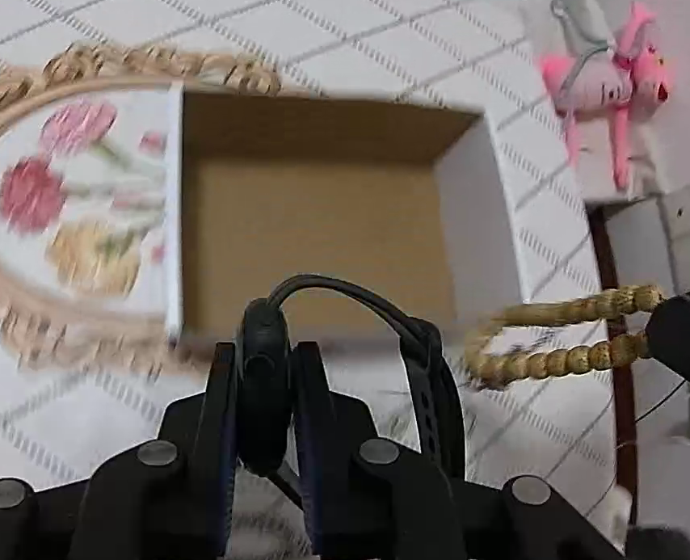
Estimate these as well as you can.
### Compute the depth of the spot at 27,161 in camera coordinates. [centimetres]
24 cm.

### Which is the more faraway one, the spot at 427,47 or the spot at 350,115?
The spot at 427,47.

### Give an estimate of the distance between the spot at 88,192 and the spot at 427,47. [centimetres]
28 cm.

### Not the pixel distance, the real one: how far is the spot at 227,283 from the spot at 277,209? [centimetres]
5 cm.

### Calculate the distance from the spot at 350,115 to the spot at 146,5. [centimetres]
17 cm.

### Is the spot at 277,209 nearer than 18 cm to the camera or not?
No.

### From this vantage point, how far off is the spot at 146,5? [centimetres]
29 cm.

